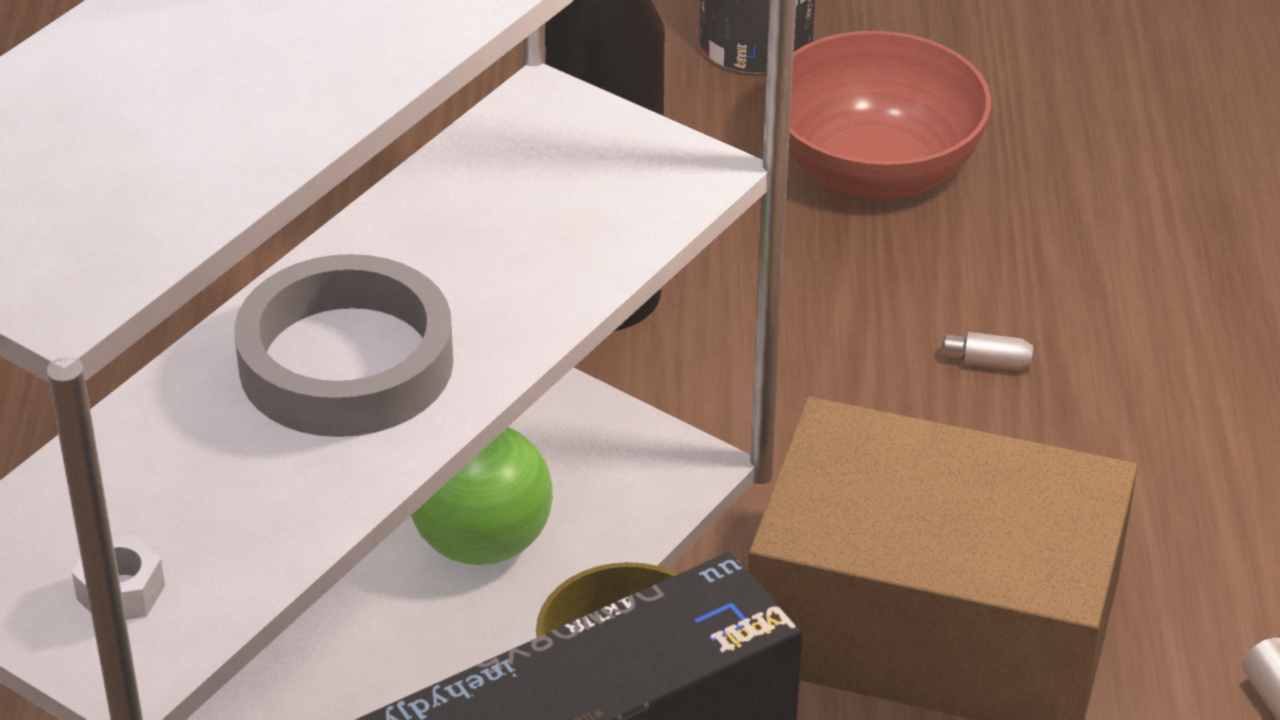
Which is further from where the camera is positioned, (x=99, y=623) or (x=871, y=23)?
(x=871, y=23)

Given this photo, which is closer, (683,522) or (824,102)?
(683,522)

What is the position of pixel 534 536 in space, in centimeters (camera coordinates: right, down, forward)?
(-5.5, 9.1, 147.3)

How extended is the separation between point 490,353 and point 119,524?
191 millimetres

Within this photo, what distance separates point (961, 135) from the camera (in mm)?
1752

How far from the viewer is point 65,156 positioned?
42.87 inches

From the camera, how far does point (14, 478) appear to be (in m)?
1.249

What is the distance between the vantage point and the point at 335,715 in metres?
1.416

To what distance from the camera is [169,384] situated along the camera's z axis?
4.248 ft

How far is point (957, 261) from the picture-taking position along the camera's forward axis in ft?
5.566

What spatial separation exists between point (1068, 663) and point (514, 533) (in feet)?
0.944

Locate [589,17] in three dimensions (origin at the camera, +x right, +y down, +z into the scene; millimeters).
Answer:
(-27, -182, 1513)

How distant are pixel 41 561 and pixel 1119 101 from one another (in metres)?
0.859

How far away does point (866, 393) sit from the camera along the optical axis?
5.283 ft

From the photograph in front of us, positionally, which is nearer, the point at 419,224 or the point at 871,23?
the point at 419,224

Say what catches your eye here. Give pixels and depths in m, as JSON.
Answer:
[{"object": "plug", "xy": [989, 351], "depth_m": 1.614}, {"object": "bowl", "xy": [884, 113], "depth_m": 1.787}]

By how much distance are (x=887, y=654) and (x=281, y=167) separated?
47.6 centimetres

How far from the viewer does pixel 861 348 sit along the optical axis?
1638 millimetres
